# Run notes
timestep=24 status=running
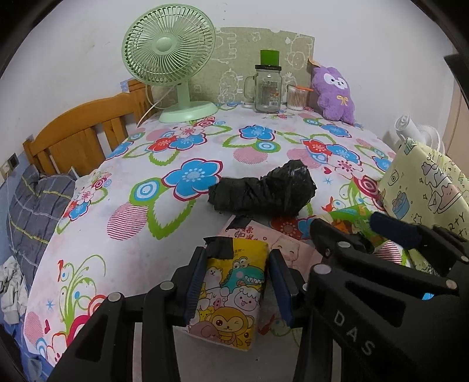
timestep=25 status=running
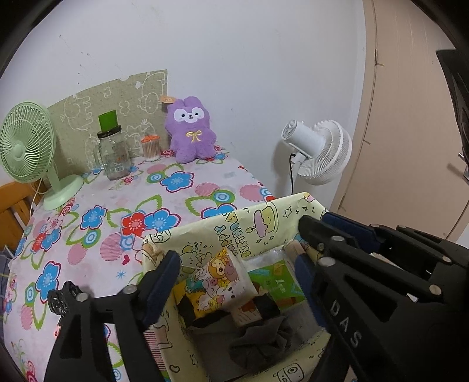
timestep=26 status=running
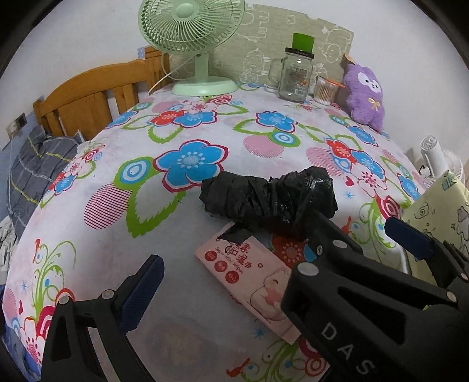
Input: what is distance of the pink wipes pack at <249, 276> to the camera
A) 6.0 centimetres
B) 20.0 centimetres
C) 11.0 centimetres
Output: C
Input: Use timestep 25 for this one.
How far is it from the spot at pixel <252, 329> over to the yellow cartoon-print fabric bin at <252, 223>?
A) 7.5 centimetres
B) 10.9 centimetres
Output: B
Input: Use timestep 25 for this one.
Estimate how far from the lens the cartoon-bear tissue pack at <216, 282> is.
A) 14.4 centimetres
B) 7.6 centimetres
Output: A
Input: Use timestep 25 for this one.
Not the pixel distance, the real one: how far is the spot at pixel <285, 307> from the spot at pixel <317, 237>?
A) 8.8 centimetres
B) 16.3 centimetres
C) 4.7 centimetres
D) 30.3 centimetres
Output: A
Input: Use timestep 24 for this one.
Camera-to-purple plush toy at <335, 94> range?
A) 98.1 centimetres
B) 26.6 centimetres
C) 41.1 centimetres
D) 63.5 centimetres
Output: C
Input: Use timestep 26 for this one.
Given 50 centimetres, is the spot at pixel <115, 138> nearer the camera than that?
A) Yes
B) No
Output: A
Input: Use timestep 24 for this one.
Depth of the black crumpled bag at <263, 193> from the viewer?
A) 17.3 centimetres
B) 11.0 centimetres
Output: A
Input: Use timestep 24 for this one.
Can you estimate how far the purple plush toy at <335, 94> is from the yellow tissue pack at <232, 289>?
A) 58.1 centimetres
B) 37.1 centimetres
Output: A
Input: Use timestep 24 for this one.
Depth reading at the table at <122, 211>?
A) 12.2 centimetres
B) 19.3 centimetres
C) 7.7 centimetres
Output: B
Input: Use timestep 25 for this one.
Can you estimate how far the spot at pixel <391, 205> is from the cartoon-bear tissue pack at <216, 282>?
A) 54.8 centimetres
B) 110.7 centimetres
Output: B
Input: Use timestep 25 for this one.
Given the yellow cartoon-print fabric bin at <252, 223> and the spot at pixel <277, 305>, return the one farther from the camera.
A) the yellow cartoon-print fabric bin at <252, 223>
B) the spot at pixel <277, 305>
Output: A
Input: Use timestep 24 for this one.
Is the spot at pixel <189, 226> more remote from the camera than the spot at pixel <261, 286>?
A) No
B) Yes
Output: B
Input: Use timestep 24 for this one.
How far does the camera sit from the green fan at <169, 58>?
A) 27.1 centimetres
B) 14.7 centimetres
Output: A
